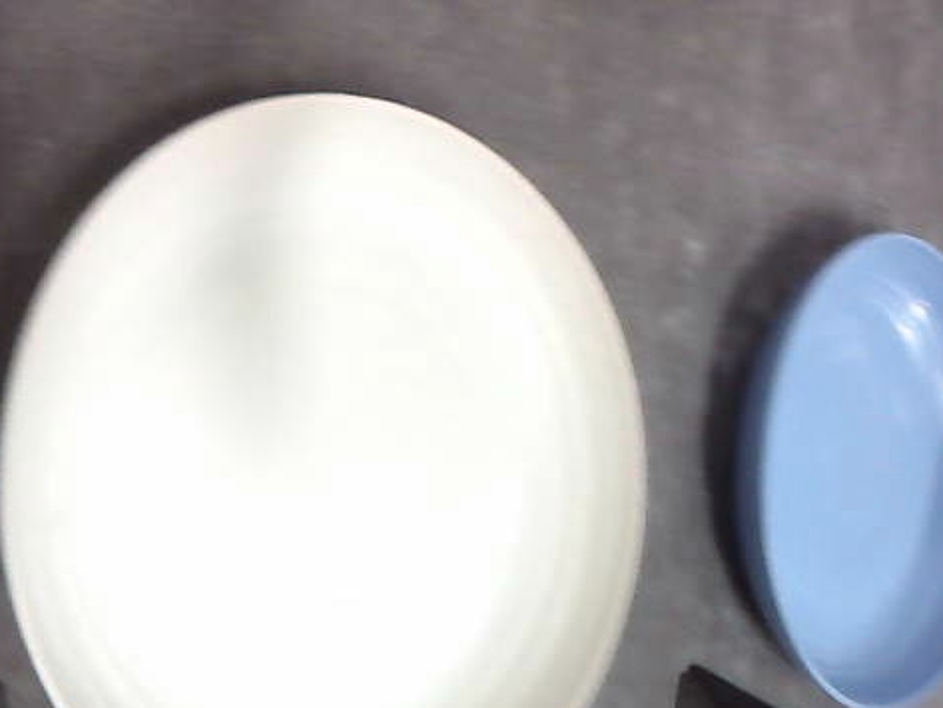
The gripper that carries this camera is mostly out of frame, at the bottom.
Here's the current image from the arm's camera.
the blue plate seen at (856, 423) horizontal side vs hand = right
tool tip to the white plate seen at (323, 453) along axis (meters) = 0.144
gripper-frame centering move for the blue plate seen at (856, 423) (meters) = right 0.224, then down 0.046
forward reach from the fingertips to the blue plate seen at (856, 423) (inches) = 11.0
